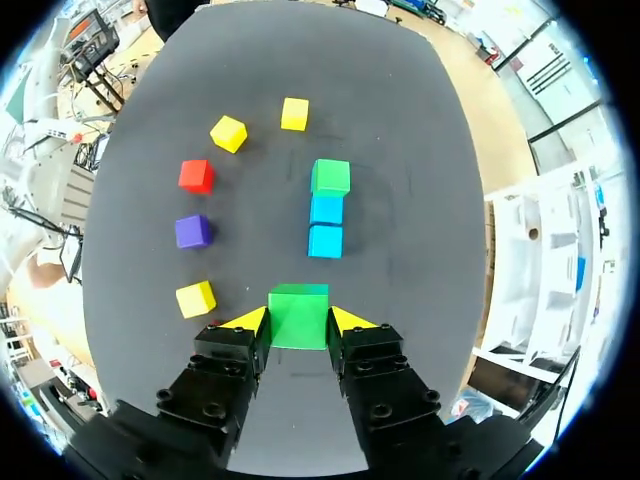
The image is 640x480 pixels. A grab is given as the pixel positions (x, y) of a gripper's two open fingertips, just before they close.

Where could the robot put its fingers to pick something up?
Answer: [[194, 212], [202, 151]]

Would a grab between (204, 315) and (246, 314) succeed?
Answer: No

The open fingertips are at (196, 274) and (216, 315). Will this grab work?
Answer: Yes

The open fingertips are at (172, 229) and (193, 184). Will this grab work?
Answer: No

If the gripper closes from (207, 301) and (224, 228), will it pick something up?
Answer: No

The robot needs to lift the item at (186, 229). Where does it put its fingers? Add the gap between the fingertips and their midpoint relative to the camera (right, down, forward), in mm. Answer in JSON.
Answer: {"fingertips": [[194, 205], [204, 263]], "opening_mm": 68, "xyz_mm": [-120, 2, 216]}

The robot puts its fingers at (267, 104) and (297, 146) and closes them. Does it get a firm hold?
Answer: No

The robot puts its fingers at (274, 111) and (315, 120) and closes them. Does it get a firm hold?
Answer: Yes

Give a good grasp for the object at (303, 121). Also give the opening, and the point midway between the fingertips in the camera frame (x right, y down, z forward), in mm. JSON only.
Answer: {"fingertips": [[275, 115], [314, 120]], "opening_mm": 51, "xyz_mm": [-14, -149, 246]}

